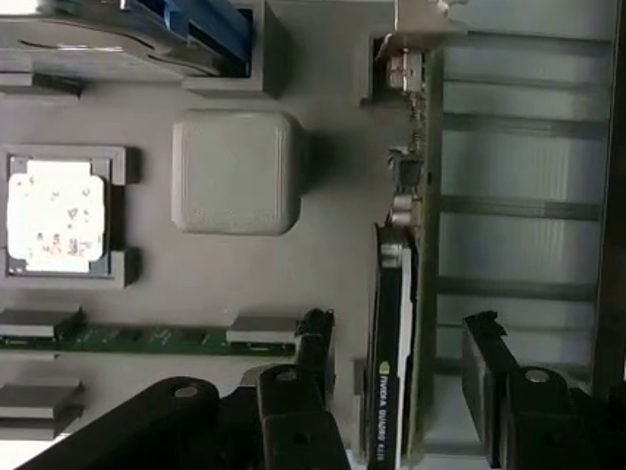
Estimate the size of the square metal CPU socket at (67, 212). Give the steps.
Real span ≈ 6.4 cm
Edge pixels: (67, 147), (67, 289)
Apparent span = 289 − 147 = 142 px
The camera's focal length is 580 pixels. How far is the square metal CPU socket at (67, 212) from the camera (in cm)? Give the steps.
Depth = focal length × real span / apparent span = 580 × 6.4 / 142 = 26.1 cm
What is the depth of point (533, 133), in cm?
27.7
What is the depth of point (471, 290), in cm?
27.9
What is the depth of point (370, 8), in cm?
27.0
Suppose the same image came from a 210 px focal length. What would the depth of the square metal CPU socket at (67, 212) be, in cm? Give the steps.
Depth = focal length × real span / apparent span = 210 × 6.4 / 142 = 9.5 cm
